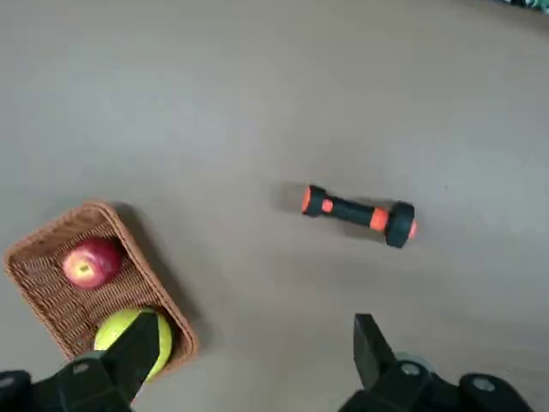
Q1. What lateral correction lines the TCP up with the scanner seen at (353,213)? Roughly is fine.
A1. 12 centimetres to the right

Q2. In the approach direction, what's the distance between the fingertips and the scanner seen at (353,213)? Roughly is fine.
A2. 35 centimetres

